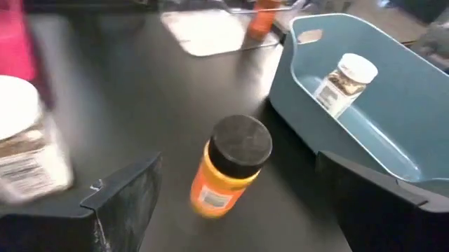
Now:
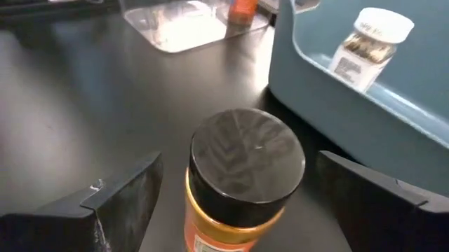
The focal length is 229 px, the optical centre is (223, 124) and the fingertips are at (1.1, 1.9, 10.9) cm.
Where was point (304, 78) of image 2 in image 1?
[295, 97]
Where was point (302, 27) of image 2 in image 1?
[302, 54]
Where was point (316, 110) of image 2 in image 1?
[300, 123]
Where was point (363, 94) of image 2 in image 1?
[334, 119]
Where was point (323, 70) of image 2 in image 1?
[309, 95]
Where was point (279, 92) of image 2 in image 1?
[276, 103]
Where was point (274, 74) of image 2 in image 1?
[274, 90]
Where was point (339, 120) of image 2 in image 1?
[315, 133]
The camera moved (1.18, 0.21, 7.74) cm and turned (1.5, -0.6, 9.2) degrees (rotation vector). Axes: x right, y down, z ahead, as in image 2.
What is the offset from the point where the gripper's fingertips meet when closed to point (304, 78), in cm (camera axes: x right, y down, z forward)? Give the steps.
In image 1: (295, 97)
Lens distortion: small
Without the rotation = (295, 97) rotated by (-1.5, 0.6, -9.2) degrees = (293, 92)
Disparity in y = 92 − 78 = 14 px
Pixels from centre = 92 − 124 = -32 px
Depth = (focal length × move down − pixels from centre × move ahead) / disparity = (229 × 0.21 − (-32) × 7.74) / 14 = (48.09 − (-247.68)) / 14 = 295.77 / 14 = 21.1 cm
Right of the camera = (x − centre x) × depth / focal length = (304 − 223) × 21.1 / 229 = 7.5 cm
Down from the camera = (y − centre y) × depth / focal length = (78 − 124) × 21.1 / 229 = -4.2 cm
From the fingertips = (right, down, depth) − fingertips = (7.5, -4.2, 21.1) − (1.1, 1.9, 10.9) = (6.4, -6.1, 10.2) cm
Would closing now pinch that exact spot? no
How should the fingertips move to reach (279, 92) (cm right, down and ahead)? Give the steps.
In image 1: (276, 103)
Lens distortion: small
Without the rotation = (276, 103) rotated by (-1.5, 0.6, -9.2) degrees = (275, 101)
Disparity in y = 101 − 92 = 9 px, too small to triangulate
Depth ≈ 25.9 cm
Right of the camera = (x − centre x) × depth / focal length = (279 − 223) × 25.9 / 229 = 6.3 cm
Down from the camera = (y − centre y) × depth / focal length = (92 − 124) × 25.9 / 229 = -3.6 cm
From the fingertips = (right, down, depth) − fingertips = (6.3, -3.6, 25.9) − (1.1, 1.9, 10.9) = (5.2, -5.5, 15.0) cm
Would closing now pinch that exact spot? no
